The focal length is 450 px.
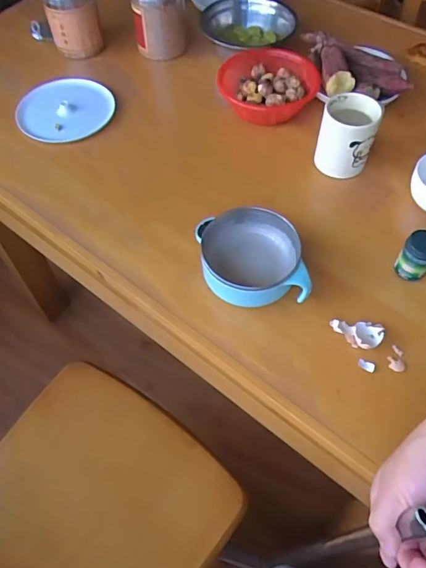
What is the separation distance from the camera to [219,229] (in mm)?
611

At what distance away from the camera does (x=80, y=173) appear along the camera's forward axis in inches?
28.91

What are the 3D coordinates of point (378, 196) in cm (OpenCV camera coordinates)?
(26.6, -14.1, 72.8)

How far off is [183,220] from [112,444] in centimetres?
41.6

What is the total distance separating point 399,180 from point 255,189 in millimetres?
234

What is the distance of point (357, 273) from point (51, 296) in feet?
3.48

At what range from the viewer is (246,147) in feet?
2.56

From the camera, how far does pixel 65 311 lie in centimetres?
147.7

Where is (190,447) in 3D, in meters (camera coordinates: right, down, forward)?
(-0.040, 0.293, 0.812)

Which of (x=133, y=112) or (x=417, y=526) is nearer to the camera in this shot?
(x=417, y=526)

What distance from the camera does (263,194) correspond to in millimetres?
735

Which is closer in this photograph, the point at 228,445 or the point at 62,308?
the point at 228,445

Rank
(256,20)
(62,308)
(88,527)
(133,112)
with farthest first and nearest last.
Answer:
(62,308) > (256,20) > (133,112) > (88,527)

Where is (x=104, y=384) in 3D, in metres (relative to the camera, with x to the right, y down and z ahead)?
(-0.205, 0.190, 0.861)

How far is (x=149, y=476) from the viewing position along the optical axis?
0.79m

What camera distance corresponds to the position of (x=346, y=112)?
0.70 m

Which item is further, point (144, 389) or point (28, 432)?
point (144, 389)

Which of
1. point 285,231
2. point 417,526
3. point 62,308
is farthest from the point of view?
point 62,308

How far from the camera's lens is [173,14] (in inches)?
33.77

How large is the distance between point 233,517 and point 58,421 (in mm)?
343

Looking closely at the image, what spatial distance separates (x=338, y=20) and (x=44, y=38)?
27.29 inches

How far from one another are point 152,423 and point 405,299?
0.49 m

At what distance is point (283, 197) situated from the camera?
0.73 metres
